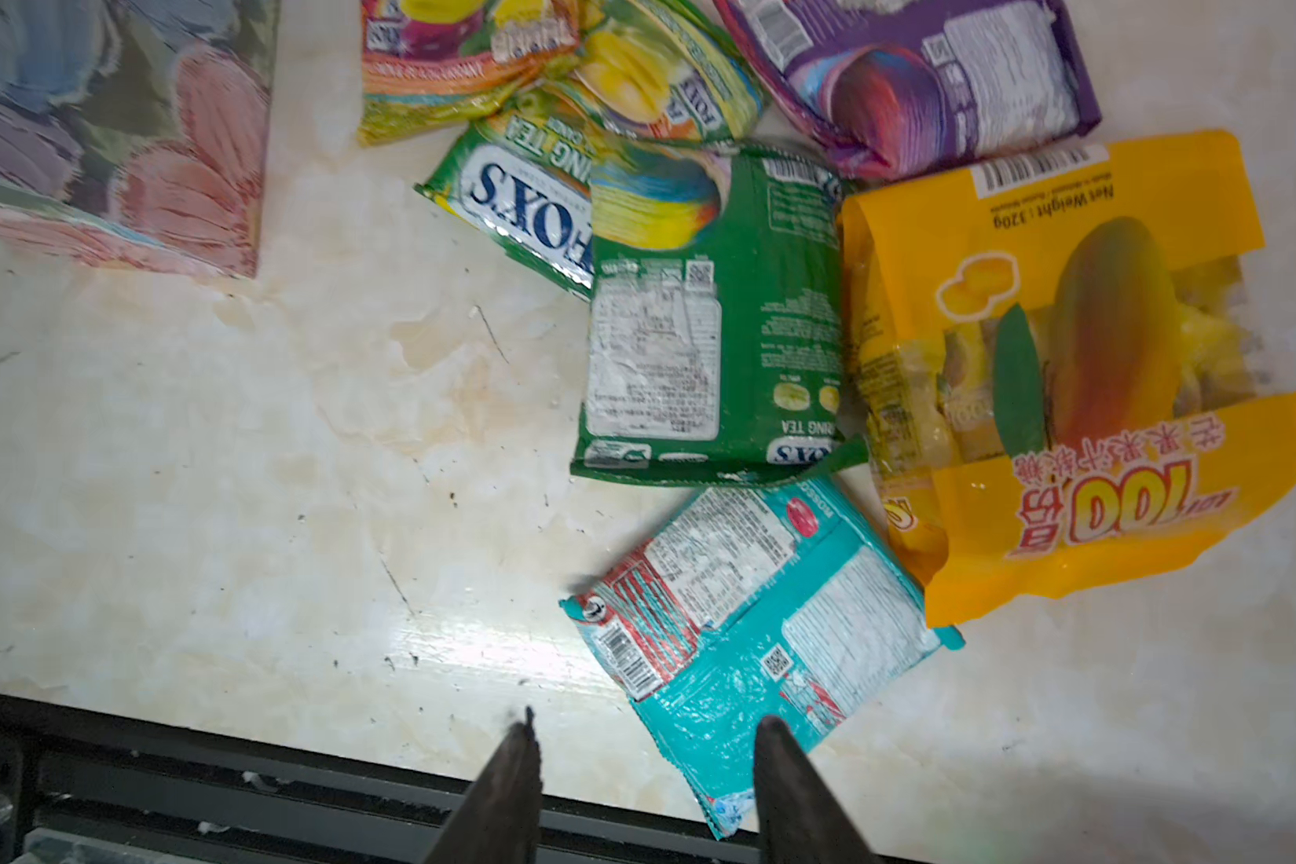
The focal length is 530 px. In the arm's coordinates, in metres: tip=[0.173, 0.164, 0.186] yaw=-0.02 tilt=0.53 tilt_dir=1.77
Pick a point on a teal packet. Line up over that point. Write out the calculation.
Teal packet: at (762, 613)
Where the gripper would land: (679, 579)
Error right in the image ≈ 0.037 m
Error up in the image ≈ -0.014 m
Image right, in the arm's axes = (cos(yaw), sin(yaw)) = (cos(-0.02), sin(-0.02)) = (1.000, -0.020)
Image up, in the arm's axes = (-sin(yaw), cos(yaw)) = (0.020, 1.000)
Move = error right × image right + error up × image up = 0.037 × (1.000, -0.020) + (-0.014) × (0.020, 1.000) = (0.037, -0.015) m
Goal = tip + move = (0.173, 0.164) + (0.037, -0.015) = (0.210, 0.149) m
Length of the move = √(0.037² + (-0.015)²) = 0.040 m
Lined up before the move (within 0.02 m)? 0.040 ≥ 0.02, so no
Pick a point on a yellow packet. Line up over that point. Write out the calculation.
Yellow packet: at (1081, 433)
Where the gripper would land: (679, 579)
Error right in the image ≈ 0.153 m
Error up in the image ≈ 0.058 m
Image right, in the arm's axes = (cos(yaw), sin(yaw)) = (cos(-0.02), sin(-0.02)) = (1.000, -0.020)
Image up, in the arm's axes = (-sin(yaw), cos(yaw)) = (0.020, 1.000)
Move = error right × image right + error up × image up = 0.153 × (1.000, -0.020) + 0.058 × (0.020, 1.000) = (0.154, 0.055) m
Goal = tip + move = (0.173, 0.164) + (0.154, 0.055) = (0.327, 0.219) m
Length of the move = √(0.154² + 0.055²) = 0.164 m
Lined up before the move (within 0.02 m)? 0.164 ≥ 0.02, so no
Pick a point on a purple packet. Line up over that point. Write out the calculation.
Purple packet: at (919, 86)
Where the gripper would land: (679, 579)
Error right in the image ≈ 0.104 m
Error up in the image ≈ 0.197 m
Image right, in the arm's axes = (cos(yaw), sin(yaw)) = (cos(-0.02), sin(-0.02)) = (1.000, -0.020)
Image up, in the arm's axes = (-sin(yaw), cos(yaw)) = (0.020, 1.000)
Move = error right × image right + error up × image up = 0.104 × (1.000, -0.020) + 0.197 × (0.020, 1.000) = (0.108, 0.195) m
Goal = tip + move = (0.173, 0.164) + (0.108, 0.195) = (0.281, 0.359) m
Length of the move = √(0.108² + 0.195²) = 0.223 m
Lined up before the move (within 0.02 m)? 0.223 ≥ 0.02, so no
